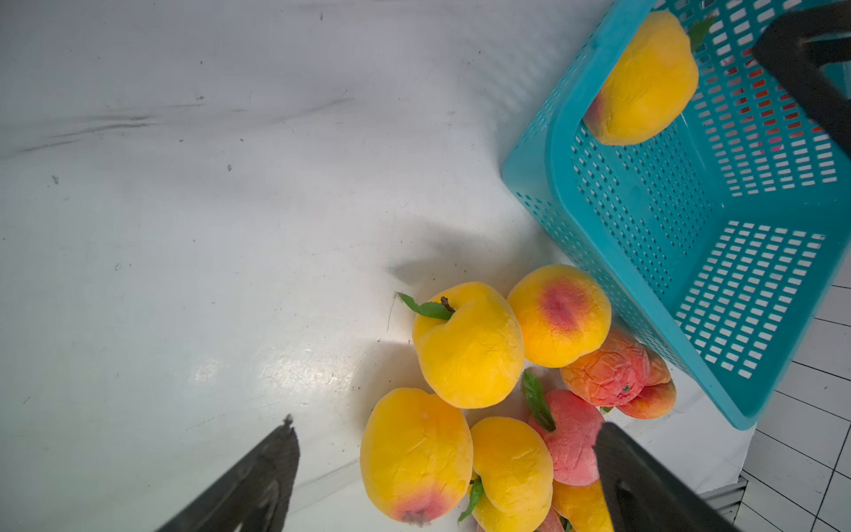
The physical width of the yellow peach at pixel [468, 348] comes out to 66mm.
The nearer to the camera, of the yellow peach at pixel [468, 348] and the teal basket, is the yellow peach.
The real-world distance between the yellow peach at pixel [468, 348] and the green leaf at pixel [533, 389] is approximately 148mm.
